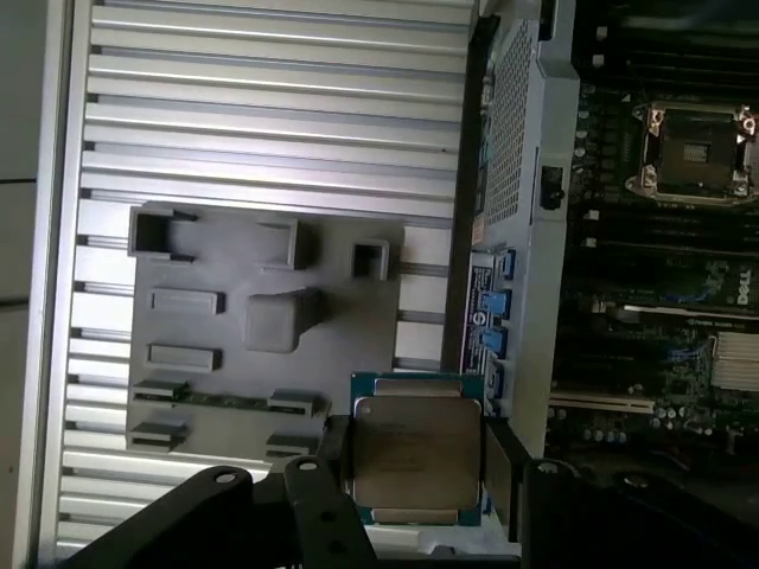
Relative to the camera, the cpu sits at a depth of 15.7 cm.
The physical width of the grey plastic tray comes out to 21.6 cm.
Between the grey plastic tray at pixel x=261, y=344 and the cpu at pixel x=414, y=456, the distance is 12.0 cm.
